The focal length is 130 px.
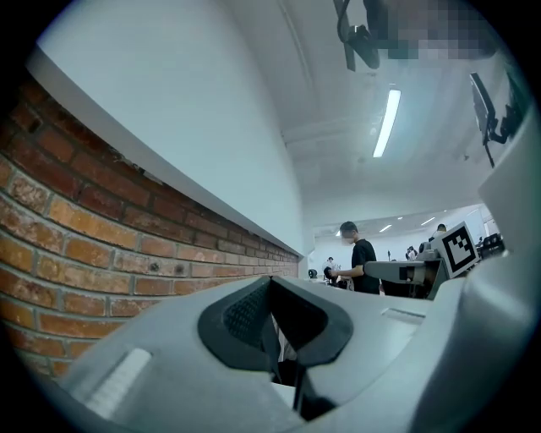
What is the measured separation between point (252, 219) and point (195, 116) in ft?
1.45

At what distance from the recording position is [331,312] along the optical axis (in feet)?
0.17

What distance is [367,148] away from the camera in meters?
1.86

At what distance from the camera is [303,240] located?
268.5 cm

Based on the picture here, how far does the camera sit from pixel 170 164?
22.9 centimetres

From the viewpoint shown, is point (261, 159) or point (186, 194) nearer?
point (186, 194)

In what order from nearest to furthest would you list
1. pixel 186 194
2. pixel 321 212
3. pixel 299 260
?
pixel 186 194 → pixel 299 260 → pixel 321 212

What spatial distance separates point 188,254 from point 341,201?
314.9 centimetres

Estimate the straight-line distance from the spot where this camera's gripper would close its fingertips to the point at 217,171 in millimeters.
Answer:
372

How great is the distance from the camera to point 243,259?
70.7 cm

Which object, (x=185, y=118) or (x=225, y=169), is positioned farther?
(x=225, y=169)

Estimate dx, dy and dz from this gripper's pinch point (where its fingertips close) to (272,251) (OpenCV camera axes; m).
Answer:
(0.014, 0.302, 1.075)

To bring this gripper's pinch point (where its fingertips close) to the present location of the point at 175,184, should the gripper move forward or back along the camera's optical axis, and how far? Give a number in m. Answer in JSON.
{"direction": "forward", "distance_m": 0.193}

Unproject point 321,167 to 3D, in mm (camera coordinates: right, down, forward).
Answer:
(1078, -997, 2477)

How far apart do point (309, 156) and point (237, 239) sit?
2225 mm

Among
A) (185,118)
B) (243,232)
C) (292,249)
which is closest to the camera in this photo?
(185,118)

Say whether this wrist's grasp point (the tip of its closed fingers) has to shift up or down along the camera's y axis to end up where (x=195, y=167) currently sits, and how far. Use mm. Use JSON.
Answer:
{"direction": "up", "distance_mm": 175}

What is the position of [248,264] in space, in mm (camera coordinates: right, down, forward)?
(-133, 312, 758)

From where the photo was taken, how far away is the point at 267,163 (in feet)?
2.82

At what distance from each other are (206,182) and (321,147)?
2.30 metres

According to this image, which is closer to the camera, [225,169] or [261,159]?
[225,169]

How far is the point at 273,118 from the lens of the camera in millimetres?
1233

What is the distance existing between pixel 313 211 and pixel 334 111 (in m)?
2.13

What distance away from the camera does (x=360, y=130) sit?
1.34m

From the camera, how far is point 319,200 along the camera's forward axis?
3033 mm

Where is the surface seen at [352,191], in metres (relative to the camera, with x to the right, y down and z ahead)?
(1.986, -0.556, 2.761)

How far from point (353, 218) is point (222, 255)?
2920mm
